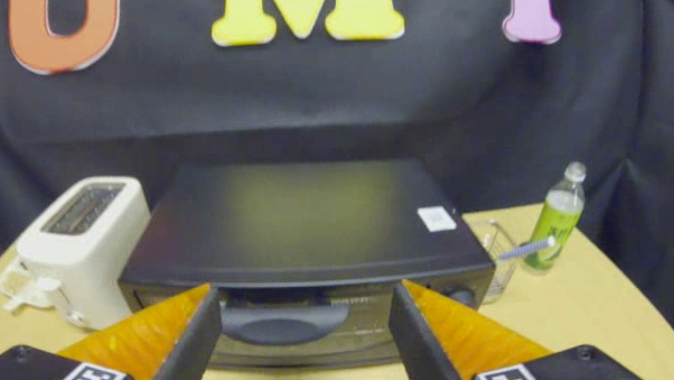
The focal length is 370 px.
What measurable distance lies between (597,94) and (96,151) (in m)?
1.271

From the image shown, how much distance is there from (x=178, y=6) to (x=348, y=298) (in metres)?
0.652

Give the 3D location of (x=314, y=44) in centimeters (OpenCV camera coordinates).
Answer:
(-4.1, -32.0, 65.3)

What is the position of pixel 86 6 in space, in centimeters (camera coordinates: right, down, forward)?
(-49.9, -41.4, 51.9)

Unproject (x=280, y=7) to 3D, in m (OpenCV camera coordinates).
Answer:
(-0.104, -0.399, 0.615)

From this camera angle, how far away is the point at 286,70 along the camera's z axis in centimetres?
66.2

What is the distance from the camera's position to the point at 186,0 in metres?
0.569

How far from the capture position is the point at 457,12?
2.205 feet

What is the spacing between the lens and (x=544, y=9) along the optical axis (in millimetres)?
689

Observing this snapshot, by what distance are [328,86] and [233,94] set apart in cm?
18.6

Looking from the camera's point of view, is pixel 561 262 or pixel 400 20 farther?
pixel 400 20

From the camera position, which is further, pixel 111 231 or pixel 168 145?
pixel 168 145

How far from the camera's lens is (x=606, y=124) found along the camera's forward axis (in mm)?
859

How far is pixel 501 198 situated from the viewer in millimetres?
888

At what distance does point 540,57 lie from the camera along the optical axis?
748 millimetres

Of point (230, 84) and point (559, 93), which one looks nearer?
point (230, 84)

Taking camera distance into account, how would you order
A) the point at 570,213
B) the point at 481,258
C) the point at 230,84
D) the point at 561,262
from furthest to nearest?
the point at 230,84
the point at 561,262
the point at 570,213
the point at 481,258

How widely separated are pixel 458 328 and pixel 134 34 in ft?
2.432

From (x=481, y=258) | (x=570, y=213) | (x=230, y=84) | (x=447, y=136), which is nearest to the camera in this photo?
(x=481, y=258)

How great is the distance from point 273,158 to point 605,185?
99.8cm

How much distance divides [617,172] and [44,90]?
1552 millimetres

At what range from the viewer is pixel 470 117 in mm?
776

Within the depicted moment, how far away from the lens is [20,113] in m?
0.568
